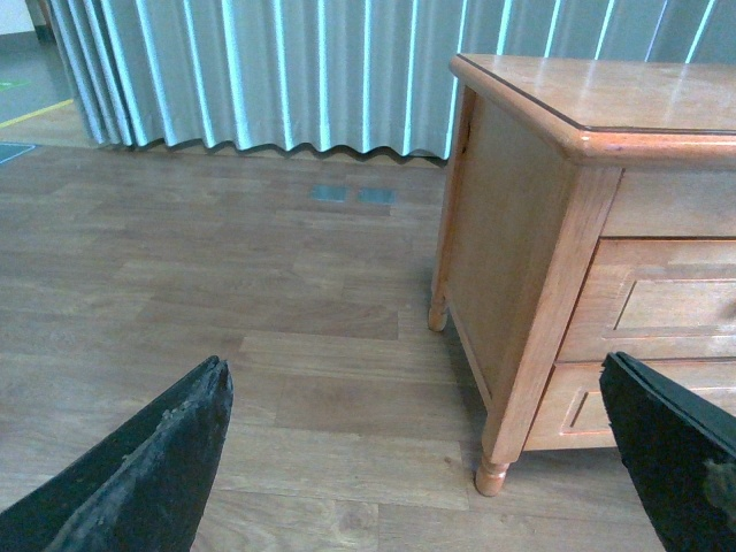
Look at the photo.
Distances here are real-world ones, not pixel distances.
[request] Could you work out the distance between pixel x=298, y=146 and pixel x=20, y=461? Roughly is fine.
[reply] Roughly 1.60m.
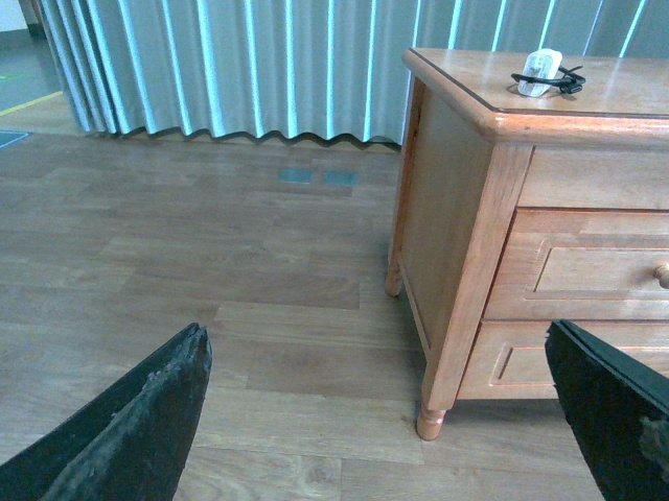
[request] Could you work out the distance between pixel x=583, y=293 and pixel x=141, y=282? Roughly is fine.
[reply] Roughly 0.94m.
